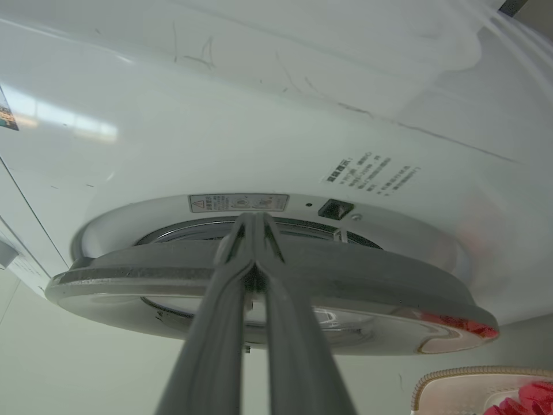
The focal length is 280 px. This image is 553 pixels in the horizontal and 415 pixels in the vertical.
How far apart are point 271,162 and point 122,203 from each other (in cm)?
11.4

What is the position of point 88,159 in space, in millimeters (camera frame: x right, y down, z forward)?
(-111, -28, 159)

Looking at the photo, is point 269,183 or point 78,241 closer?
point 269,183

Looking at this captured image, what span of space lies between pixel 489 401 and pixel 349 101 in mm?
626

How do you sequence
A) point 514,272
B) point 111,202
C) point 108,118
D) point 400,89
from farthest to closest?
point 514,272
point 111,202
point 400,89
point 108,118

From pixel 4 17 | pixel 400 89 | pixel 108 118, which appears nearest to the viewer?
pixel 4 17

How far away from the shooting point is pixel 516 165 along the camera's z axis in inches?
7.04

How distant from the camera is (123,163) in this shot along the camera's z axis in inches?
6.41

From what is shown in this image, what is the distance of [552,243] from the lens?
257mm

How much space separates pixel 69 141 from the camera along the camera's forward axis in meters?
0.15

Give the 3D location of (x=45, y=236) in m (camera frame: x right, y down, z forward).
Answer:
(-0.213, 0.026, 0.244)

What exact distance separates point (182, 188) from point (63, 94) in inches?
3.21

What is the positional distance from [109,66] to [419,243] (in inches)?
9.62

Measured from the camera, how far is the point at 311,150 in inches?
6.19

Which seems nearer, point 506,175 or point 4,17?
point 4,17

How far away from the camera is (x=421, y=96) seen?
0.16 m

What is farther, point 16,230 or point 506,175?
point 16,230

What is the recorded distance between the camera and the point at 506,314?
1.504 feet

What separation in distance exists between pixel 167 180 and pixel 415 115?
0.15 meters

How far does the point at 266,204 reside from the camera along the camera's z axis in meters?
0.20

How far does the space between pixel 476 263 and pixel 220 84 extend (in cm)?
28.8

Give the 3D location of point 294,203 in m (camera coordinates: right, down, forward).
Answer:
(0.012, -0.002, 0.197)

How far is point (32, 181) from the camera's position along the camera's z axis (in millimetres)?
176
